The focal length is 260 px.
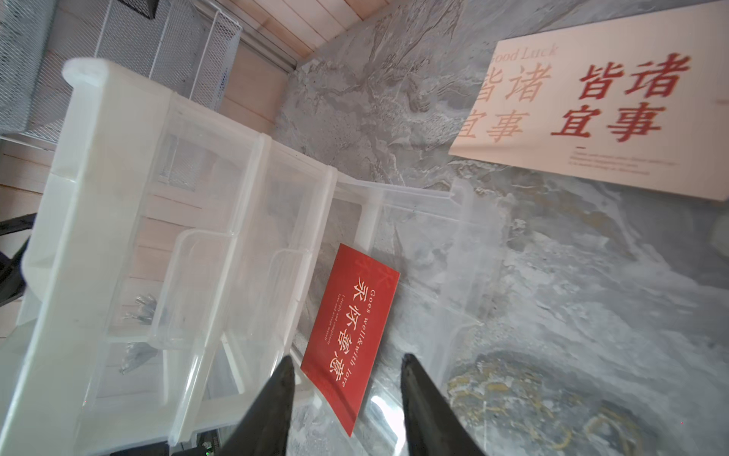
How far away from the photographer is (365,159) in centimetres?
32.3

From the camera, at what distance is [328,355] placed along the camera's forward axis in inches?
10.98

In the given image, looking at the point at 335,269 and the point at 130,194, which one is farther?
the point at 335,269

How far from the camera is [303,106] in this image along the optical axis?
0.525 m

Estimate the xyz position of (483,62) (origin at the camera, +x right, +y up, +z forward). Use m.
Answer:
(0.116, 0.131, 0.221)

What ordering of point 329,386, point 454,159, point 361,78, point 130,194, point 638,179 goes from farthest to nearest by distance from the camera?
point 361,78, point 329,386, point 454,159, point 130,194, point 638,179

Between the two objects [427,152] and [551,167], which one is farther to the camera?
[427,152]

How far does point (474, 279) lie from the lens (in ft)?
0.618

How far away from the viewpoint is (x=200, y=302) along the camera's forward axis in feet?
0.615

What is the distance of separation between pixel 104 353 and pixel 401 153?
279mm

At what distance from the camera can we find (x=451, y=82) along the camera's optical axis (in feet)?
0.800

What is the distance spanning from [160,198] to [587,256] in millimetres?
257

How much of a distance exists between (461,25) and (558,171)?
0.178m

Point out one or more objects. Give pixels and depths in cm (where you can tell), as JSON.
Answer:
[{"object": "beige postcard", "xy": [615, 106], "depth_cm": 14.6}, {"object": "red postcard", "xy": [351, 335], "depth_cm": 26.0}, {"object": "table", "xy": [611, 284], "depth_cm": 13.3}, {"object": "open clear drawer", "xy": [465, 253]}]

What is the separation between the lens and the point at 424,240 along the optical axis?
0.753 ft

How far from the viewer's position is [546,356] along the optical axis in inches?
5.82

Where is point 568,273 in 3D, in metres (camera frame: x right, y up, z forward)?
(0.127, -0.026, 0.148)

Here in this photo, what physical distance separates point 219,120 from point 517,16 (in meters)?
0.245
